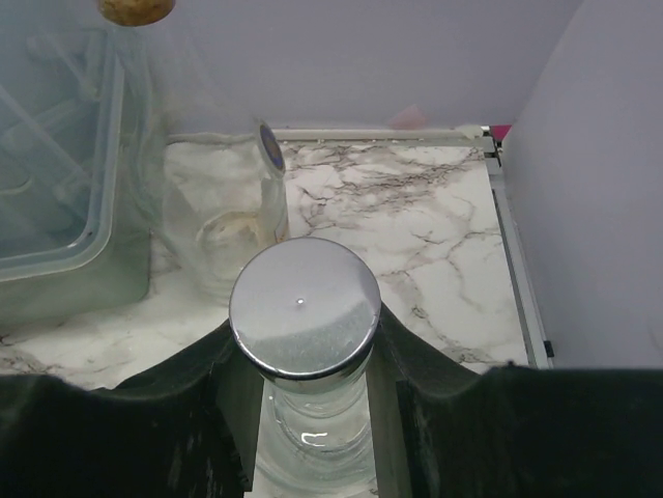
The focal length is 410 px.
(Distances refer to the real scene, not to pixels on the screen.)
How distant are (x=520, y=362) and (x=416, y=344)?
272 millimetres

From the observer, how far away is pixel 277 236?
0.276 metres

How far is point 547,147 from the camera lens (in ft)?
1.224

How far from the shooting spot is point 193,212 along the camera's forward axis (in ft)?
0.776

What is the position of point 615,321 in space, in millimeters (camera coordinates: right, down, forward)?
(201, 49, 287)

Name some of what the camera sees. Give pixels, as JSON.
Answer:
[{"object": "silver-capped glass bottle", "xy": [304, 302]}]

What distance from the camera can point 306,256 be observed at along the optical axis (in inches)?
3.66

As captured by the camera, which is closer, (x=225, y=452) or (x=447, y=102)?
(x=225, y=452)

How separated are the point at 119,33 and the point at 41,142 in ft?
0.297

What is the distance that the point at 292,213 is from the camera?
380mm

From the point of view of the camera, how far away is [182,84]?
0.179 meters

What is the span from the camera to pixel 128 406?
0.046 meters

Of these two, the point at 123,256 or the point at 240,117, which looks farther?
the point at 123,256

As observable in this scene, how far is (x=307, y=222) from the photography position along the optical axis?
376 millimetres

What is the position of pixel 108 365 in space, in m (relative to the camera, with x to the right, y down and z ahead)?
(-0.177, 0.089, 0.314)

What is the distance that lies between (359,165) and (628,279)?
9.60 inches

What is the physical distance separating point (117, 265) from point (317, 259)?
227mm

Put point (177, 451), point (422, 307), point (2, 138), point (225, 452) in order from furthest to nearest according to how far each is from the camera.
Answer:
point (422, 307) > point (2, 138) > point (225, 452) > point (177, 451)
